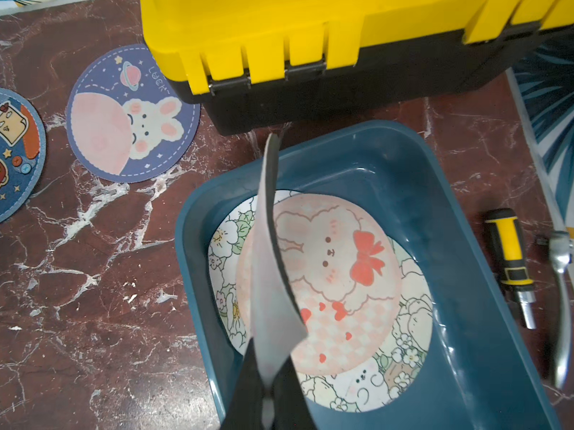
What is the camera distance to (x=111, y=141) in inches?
11.42

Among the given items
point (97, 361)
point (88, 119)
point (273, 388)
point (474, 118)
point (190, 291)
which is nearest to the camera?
point (273, 388)

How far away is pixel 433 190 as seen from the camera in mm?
238

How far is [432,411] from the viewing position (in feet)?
0.883

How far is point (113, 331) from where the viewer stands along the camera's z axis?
0.264 metres

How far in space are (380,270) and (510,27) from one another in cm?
20.7

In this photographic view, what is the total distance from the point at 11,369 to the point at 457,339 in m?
0.496

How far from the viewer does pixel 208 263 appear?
24.9 cm

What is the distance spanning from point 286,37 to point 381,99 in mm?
174

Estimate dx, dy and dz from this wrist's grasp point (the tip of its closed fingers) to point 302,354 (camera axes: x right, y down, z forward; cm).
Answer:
(2.3, 8.7, 16.3)

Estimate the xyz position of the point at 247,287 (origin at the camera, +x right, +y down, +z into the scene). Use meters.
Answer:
(-0.044, 0.074, 0.263)

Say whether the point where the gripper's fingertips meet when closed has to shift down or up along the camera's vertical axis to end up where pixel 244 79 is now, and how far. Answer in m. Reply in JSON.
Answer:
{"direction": "up", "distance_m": 0.140}

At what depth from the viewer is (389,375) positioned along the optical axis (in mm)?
266

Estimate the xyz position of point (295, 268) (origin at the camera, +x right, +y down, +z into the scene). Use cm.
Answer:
(0.8, 5.5, 26.9)

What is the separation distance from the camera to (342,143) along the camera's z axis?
24.2 cm

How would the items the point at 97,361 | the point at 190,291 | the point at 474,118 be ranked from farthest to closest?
the point at 474,118
the point at 97,361
the point at 190,291

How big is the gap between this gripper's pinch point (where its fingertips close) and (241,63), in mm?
160

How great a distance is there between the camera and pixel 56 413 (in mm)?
250

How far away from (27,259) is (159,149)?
204 mm

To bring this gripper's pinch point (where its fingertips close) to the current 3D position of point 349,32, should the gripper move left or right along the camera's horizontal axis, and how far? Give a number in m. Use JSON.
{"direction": "right", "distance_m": 0.049}

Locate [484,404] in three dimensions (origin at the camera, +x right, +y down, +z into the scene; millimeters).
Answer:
(195, 176, 263)

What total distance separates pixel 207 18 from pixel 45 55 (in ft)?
1.139

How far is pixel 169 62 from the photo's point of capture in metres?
0.151

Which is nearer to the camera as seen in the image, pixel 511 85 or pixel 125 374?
pixel 125 374

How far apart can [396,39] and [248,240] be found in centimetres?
21.0

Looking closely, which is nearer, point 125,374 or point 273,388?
point 273,388

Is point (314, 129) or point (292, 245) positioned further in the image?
point (314, 129)
